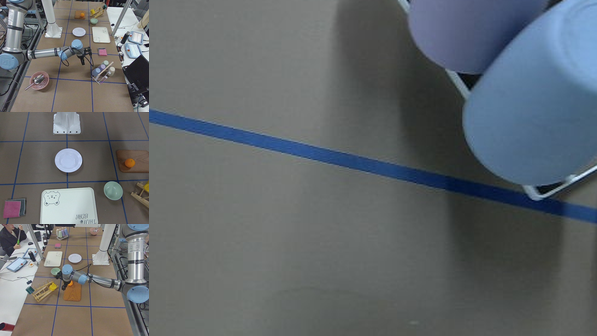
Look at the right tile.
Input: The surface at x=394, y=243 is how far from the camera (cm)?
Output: 39.1 cm
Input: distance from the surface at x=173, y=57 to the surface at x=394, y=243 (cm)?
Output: 22.6 cm
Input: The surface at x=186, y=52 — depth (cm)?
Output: 43.1 cm
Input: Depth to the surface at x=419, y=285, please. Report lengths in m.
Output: 0.385 m
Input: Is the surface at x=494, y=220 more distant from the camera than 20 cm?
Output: Yep
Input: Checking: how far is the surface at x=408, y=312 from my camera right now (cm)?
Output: 38.2 cm
